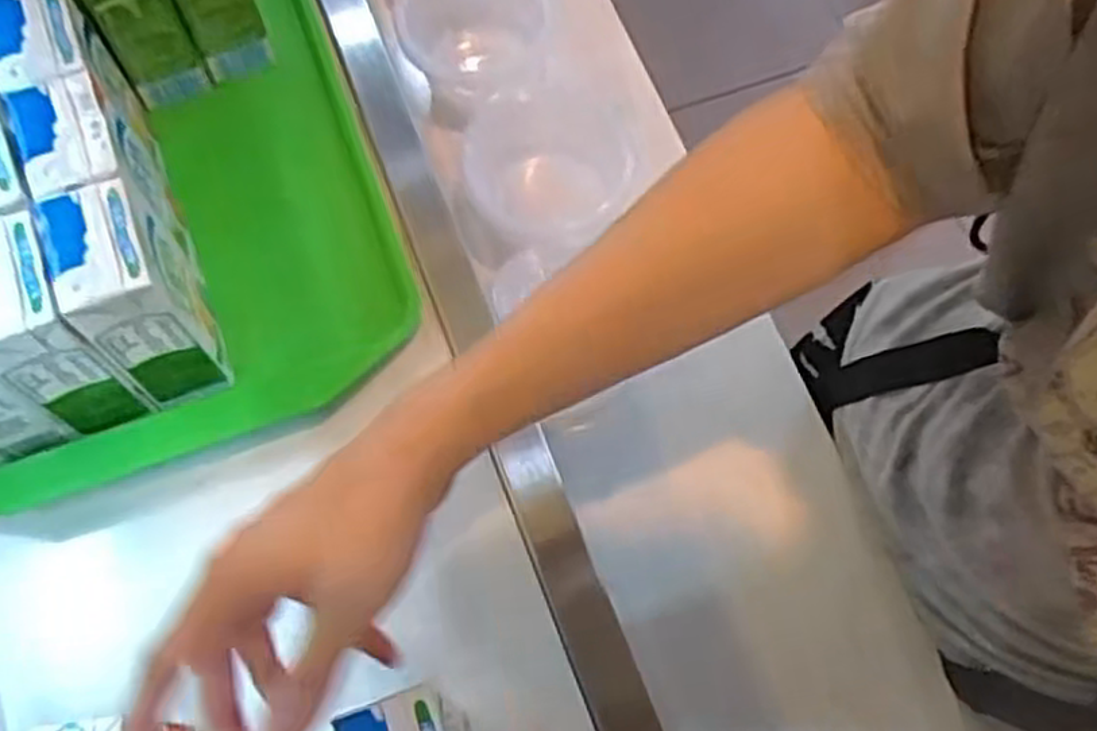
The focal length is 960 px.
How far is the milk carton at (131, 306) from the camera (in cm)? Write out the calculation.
Edges: (97, 183), (163, 406)
True size ≈ 11.7 cm
Size in pixels = √((163 - 97)² + (406 - 183)²) = 233 px
Depth = focal length · true size / size in pixels = 960 · 11.7 / 233 = 48.2 cm
